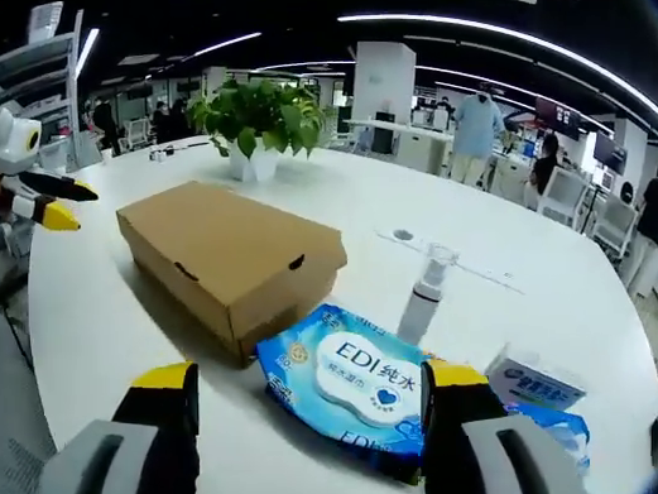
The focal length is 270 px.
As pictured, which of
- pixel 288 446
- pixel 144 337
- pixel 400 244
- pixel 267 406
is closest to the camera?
pixel 288 446

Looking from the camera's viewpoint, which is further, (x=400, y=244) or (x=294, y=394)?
(x=400, y=244)

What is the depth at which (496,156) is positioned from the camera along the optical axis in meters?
2.272

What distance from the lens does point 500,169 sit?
7.558 ft

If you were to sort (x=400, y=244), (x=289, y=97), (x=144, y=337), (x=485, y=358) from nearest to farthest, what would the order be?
(x=144, y=337) < (x=485, y=358) < (x=400, y=244) < (x=289, y=97)

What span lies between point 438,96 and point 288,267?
672.7 cm

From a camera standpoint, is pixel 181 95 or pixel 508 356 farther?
pixel 181 95

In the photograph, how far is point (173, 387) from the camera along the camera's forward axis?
0.249 feet

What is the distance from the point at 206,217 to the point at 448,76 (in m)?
6.756

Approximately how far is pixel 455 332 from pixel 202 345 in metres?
0.293

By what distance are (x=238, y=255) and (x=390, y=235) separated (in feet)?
1.083

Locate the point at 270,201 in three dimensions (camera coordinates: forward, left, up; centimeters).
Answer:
(59.0, 13.1, 10.4)

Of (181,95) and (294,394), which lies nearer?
(294,394)

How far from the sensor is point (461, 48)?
363.2 cm

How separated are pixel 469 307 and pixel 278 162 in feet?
2.635

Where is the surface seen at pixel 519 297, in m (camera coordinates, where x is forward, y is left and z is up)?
(0.356, -0.320, -0.082)

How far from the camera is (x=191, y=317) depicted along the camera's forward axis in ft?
0.895

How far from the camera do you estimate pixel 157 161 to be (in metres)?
0.970

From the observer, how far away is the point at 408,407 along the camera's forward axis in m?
0.170

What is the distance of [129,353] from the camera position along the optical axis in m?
0.211

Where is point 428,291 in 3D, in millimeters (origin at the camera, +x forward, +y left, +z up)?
(218, -87, -38)

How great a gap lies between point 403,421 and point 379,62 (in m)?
5.921

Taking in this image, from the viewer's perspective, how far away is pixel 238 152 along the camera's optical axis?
64.5cm
